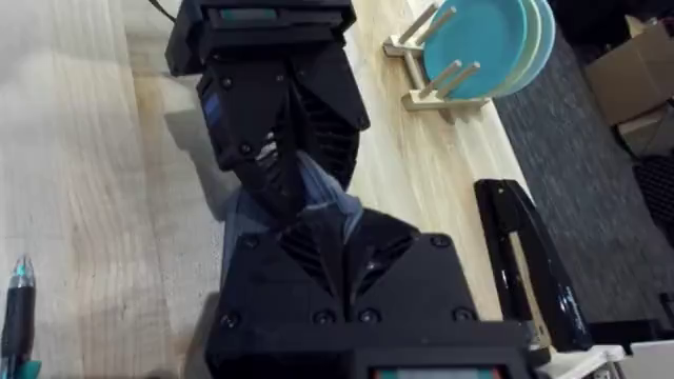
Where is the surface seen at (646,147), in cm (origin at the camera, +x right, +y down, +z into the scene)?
(201.7, -24.1, 254.6)

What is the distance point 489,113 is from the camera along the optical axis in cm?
48.1

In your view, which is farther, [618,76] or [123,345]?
[618,76]

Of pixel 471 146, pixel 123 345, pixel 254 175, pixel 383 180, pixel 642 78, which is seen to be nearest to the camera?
pixel 254 175

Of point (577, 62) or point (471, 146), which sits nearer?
point (471, 146)

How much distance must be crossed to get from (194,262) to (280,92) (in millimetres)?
132

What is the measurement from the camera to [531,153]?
2.068 metres

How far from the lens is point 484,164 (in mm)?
442

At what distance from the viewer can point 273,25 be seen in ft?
0.659

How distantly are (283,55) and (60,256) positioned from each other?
0.177 meters

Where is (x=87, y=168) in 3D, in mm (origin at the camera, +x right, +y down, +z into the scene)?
(-165, -10, 250)

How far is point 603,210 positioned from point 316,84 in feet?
8.191

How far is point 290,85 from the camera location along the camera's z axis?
221 mm

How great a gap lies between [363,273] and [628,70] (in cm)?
312.0

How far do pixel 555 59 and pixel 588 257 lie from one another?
1.397 metres

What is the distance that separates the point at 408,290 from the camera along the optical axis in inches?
4.84

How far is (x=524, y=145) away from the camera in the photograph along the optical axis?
6.781 feet

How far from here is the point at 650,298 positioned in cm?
209.6

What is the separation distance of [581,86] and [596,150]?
0.516 metres

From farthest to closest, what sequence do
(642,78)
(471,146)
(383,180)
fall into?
(642,78) > (471,146) > (383,180)

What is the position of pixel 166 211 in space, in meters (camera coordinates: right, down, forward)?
(-0.119, 0.018, 0.263)

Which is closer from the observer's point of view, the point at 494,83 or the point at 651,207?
the point at 494,83

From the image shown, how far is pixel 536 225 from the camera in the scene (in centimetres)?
36.5
